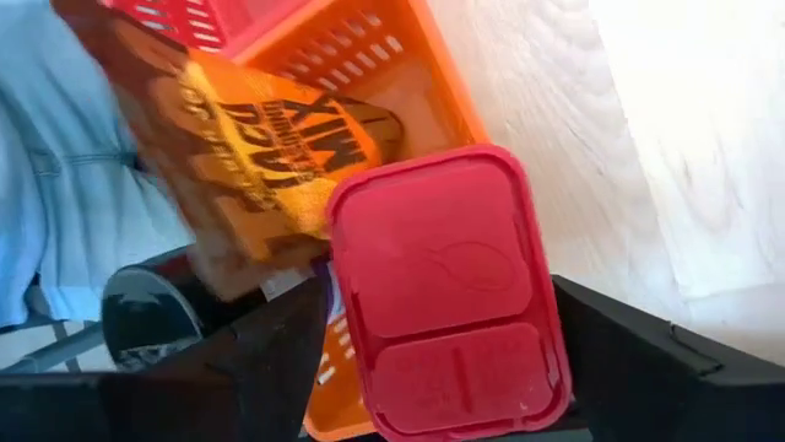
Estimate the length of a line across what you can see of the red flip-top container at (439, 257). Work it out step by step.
Physical size ~ 4.1 cm
Edges: (348, 321), (548, 278)
Size in the image = sqrt((548 - 348)**2 + (321 - 278)**2) = 205 px
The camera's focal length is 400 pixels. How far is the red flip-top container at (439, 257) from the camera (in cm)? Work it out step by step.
Distance from the camera = focal length * physical size / size in the image = 400 * 4.1 / 205 = 8.0 cm
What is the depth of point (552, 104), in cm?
17.1
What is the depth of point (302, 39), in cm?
15.1
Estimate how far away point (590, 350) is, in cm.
8.3
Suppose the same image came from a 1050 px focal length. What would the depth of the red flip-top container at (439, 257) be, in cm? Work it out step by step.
Distance from the camera = focal length * physical size / size in the image = 1050 * 4.1 / 205 = 21.0 cm
